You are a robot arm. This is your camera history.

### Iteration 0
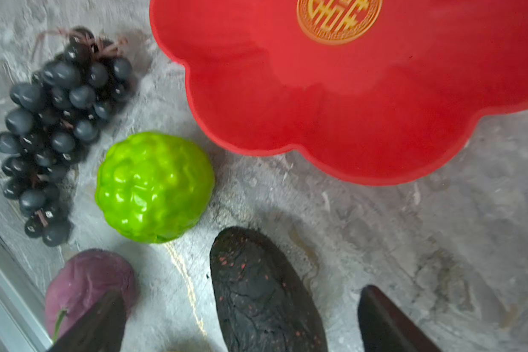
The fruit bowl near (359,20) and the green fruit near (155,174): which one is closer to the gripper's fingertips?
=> the green fruit

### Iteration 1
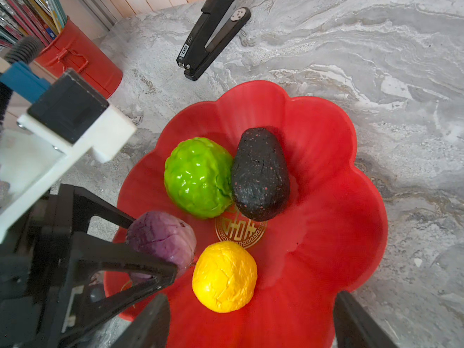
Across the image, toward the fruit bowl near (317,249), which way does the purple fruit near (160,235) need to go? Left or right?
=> right
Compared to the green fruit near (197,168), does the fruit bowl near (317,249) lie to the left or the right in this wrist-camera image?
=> right
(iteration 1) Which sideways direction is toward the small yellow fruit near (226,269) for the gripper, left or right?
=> left
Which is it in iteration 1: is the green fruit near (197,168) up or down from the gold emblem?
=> up
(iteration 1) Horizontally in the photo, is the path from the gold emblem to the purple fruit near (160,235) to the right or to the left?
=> left
